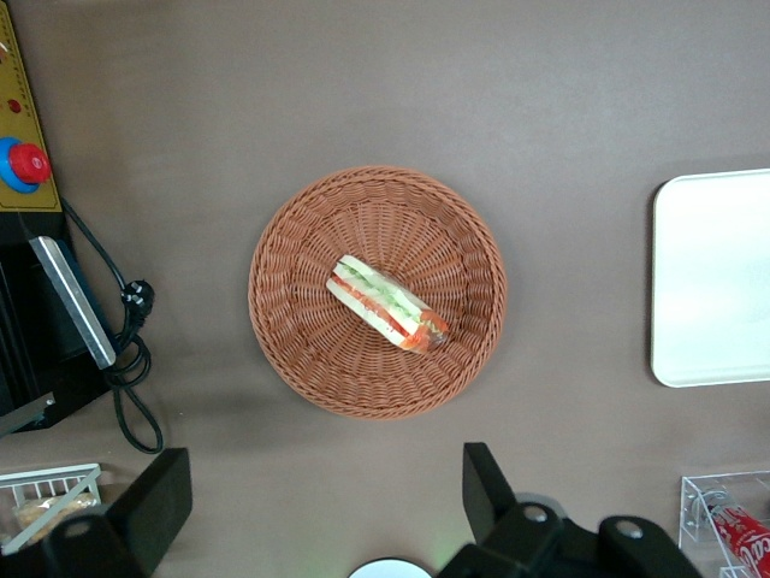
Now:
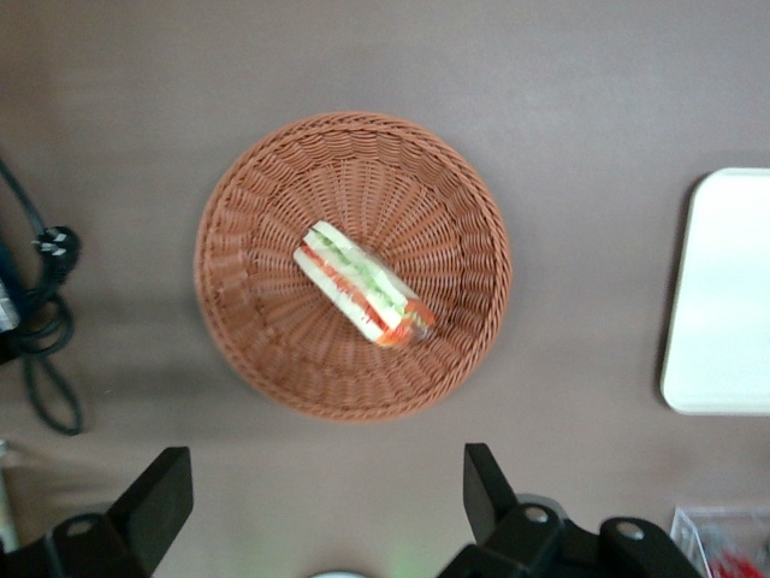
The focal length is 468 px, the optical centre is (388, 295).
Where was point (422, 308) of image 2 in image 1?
[435, 317]
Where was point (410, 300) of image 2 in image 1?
[424, 311]
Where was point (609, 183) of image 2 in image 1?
[582, 199]
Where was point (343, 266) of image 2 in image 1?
[367, 289]
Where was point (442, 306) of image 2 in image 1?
[452, 315]
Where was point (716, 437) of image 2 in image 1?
[709, 408]
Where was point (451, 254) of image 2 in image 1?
[456, 271]
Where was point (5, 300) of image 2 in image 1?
[105, 341]
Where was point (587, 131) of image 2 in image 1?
[558, 159]
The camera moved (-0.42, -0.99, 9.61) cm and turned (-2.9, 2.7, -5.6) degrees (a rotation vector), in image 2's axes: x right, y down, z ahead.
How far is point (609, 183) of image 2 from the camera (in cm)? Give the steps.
Same point in image 1: (582, 199)
Lens distortion: small
Without the rotation = (582, 199) rotated by (2.9, -2.7, 5.6) degrees = (568, 194)
Disparity in x = 568 - 609 = -41 px
Pixels from centre = 568 - 388 = 180 px
Depth = (focal length * move right - pixels from centre * move ahead) / disparity = (468 * (-0.42) - 180 * 9.61) / (-41) = (-196.56 - 1729.8) / (-41) = -1926.36 / (-41) = 47.0 cm
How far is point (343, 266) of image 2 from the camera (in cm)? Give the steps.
Same point in image 1: (367, 289)
Lens distortion: small
Without the rotation = (367, 289) rotated by (2.9, -2.7, 5.6) degrees = (347, 262)
Disparity in x = 347 - 343 = 4 px, too small to triangulate
Depth: about 41.4 cm
